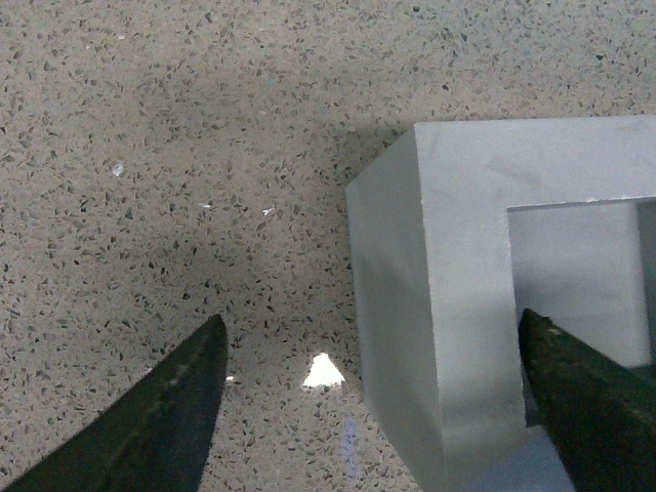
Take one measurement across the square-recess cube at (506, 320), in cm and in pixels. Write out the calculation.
Actual span ≈ 7.3 cm
Opposite edges: (500, 121), (510, 453)
Span in the image = √((510 - 500)² + (453 - 121)²) = 332 px
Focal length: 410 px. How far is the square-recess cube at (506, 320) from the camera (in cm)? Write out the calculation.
Depth = focal length × actual span / span in the image = 410 × 7.3 / 332 = 9.0 cm
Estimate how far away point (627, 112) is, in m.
0.19
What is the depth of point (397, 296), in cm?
10.8
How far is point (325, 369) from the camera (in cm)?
16.0
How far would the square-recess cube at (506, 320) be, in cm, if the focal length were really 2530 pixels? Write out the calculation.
Depth = focal length × actual span / span in the image = 2530 × 7.3 / 332 = 55.6 cm
